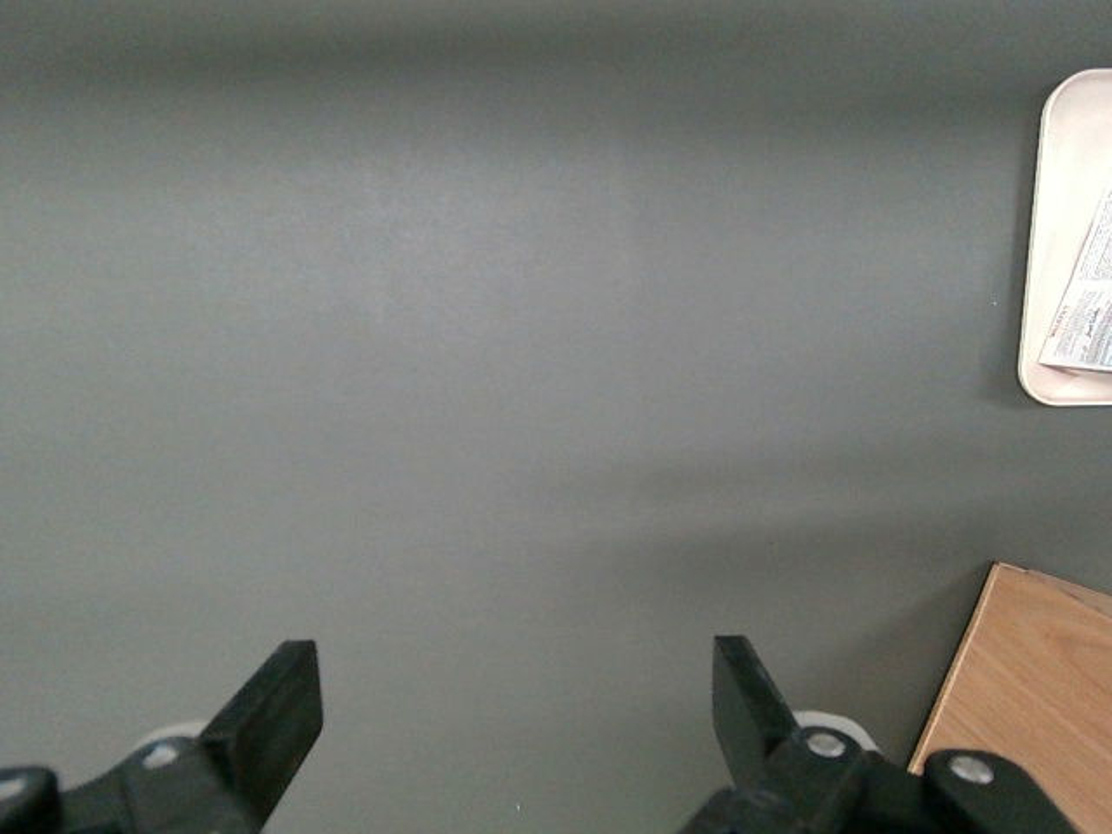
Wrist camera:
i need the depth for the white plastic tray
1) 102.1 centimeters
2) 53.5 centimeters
2)
